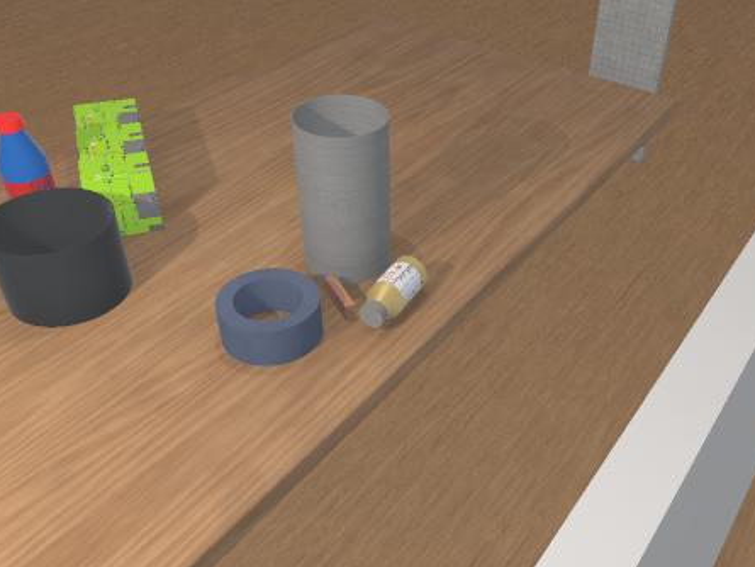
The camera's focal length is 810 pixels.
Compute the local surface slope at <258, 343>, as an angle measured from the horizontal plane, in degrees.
90
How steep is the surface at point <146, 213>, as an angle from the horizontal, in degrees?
90
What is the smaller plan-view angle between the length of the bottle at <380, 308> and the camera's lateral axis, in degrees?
61
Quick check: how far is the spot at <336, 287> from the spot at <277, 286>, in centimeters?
7
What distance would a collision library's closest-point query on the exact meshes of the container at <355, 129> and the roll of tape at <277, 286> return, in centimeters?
5
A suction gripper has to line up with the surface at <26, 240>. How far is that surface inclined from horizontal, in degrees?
89
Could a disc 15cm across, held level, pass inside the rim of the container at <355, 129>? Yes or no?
no
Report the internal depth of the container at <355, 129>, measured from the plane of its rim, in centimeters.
19
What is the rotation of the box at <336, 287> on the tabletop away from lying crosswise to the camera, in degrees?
66
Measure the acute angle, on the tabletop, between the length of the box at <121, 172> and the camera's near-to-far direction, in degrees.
17
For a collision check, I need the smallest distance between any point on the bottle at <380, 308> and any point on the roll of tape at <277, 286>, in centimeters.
4
